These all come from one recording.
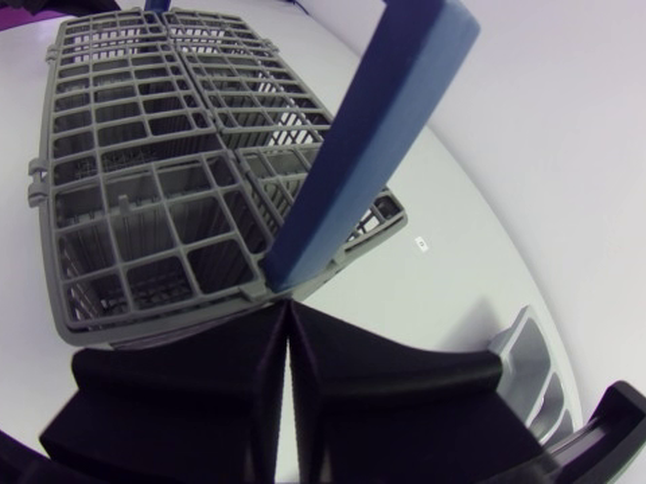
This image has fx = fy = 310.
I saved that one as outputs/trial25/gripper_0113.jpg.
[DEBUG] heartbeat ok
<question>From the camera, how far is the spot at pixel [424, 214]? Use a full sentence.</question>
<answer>The spot at pixel [424, 214] sits 380 mm from the camera.</answer>
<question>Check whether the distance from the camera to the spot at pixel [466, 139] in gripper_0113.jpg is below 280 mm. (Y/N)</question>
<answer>N</answer>
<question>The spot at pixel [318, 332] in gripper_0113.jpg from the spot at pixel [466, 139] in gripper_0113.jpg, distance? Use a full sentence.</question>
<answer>A straight line from the spot at pixel [318, 332] in gripper_0113.jpg to the spot at pixel [466, 139] in gripper_0113.jpg would be 571 mm long.</answer>
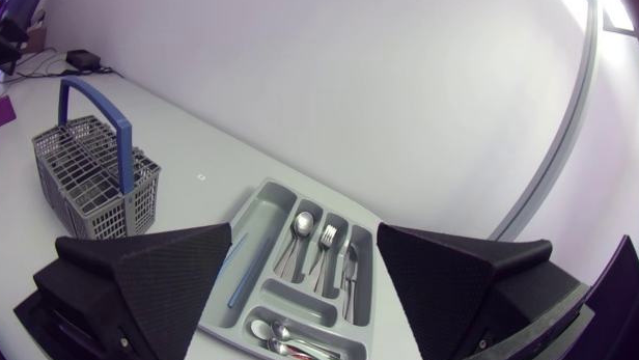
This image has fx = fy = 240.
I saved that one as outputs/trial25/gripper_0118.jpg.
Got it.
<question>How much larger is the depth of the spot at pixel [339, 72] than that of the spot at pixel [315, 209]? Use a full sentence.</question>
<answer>The offset in depth of the spot at pixel [339, 72] relative to the spot at pixel [315, 209] is 88 mm.</answer>
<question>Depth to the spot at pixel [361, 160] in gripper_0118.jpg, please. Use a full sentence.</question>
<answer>The camera sees the spot at pixel [361, 160] in gripper_0118.jpg at a depth of 722 mm.</answer>
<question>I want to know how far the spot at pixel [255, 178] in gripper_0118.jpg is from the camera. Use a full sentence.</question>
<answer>The spot at pixel [255, 178] in gripper_0118.jpg appears at a camera distance of 599 mm.</answer>
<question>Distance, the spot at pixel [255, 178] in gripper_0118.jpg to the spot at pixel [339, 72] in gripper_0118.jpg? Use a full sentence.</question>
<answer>The distance from the spot at pixel [255, 178] in gripper_0118.jpg to the spot at pixel [339, 72] in gripper_0118.jpg is 377 mm.</answer>
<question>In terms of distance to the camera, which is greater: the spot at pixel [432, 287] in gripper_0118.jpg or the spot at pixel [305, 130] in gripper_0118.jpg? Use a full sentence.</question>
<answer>Of the spot at pixel [432, 287] in gripper_0118.jpg and the spot at pixel [305, 130] in gripper_0118.jpg, the more remote from the camera is the spot at pixel [305, 130] in gripper_0118.jpg.</answer>
